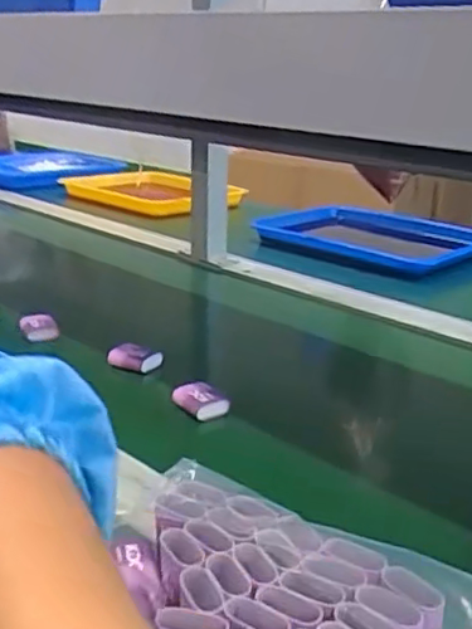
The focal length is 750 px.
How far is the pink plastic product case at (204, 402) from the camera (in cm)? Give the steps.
Endpoints: (180, 385), (223, 416)
True size ~ 4.6 cm
Apparent size = sqrt((223 - 180)**2 + (416 - 385)**2) = 53 px
Depth = focal length * true size / apparent size = 750 * 4.6 / 53 = 65.1 cm
